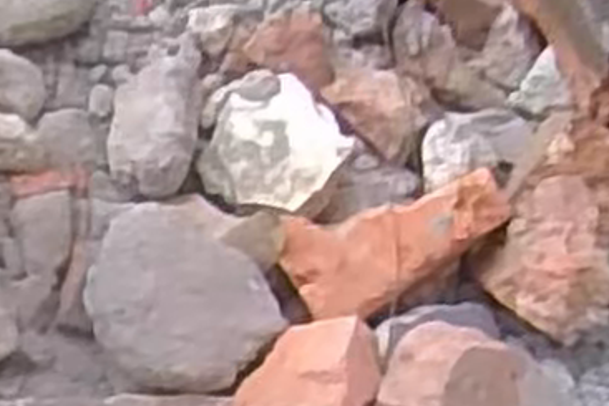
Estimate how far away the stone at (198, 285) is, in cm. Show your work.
Endpoints: (83, 304), (280, 304)
True size ≈ 7.7 cm
Size in the image = 280 − 83 = 197 px
Focal length ≈ 1310 px
Distance from the camera = focal length × true size ÷ size in the image = 1310 × 7.7 ÷ 197 = 51.2 cm
